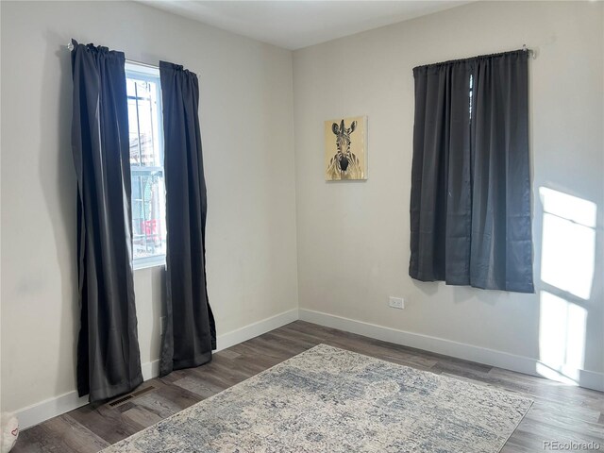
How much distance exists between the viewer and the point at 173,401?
9.41 feet

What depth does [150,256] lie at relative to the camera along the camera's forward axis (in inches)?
131

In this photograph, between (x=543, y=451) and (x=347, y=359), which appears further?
(x=347, y=359)

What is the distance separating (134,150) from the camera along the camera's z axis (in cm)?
318

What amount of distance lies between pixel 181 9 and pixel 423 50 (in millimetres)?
1866

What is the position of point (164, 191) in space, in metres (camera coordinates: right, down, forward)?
(-1.01, -0.26, 3.27)

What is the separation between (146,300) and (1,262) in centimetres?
98

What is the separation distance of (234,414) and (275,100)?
110 inches

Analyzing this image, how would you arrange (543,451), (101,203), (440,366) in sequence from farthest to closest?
(440,366) → (101,203) → (543,451)

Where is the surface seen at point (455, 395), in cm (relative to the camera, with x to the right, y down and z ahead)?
(98, 108, 284)

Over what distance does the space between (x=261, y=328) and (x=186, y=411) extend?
4.85ft

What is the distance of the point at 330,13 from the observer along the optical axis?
3408 mm

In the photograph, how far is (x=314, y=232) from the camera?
437 centimetres

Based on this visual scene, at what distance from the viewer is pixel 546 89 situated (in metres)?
2.96

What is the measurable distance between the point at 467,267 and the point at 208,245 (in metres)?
2.05

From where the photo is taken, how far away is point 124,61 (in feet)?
9.55

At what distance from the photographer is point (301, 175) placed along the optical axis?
174 inches

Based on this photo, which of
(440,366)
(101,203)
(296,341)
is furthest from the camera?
(296,341)

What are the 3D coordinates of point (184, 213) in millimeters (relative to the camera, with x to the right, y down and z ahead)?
(-870, -94, 3289)

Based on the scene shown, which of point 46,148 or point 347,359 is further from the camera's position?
point 347,359

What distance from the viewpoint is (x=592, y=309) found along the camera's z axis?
9.50 feet

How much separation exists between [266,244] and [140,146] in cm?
150

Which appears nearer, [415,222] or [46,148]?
[46,148]
